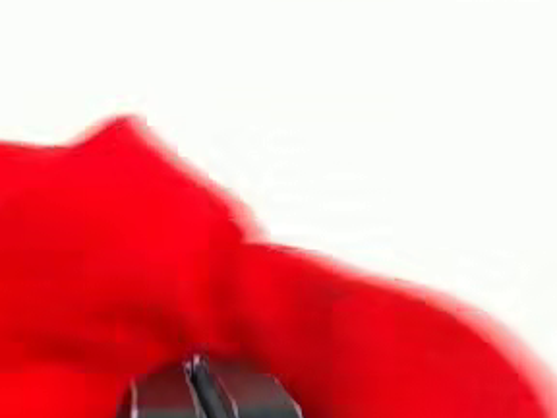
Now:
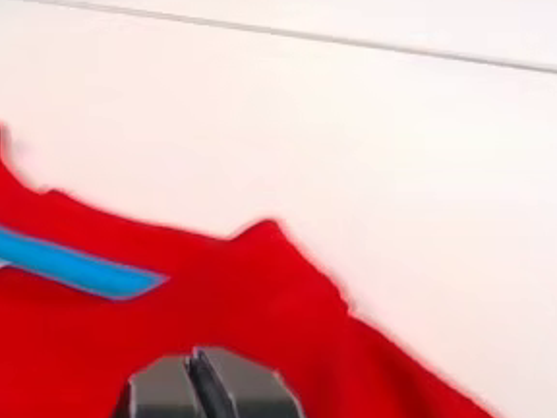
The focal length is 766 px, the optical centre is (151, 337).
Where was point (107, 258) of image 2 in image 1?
out of view
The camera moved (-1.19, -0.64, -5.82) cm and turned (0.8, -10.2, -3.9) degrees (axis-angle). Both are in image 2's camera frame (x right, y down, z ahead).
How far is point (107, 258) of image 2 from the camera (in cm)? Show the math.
In image 1: out of view, so can't triangulate
Depth by eye ≈ 20.5 cm
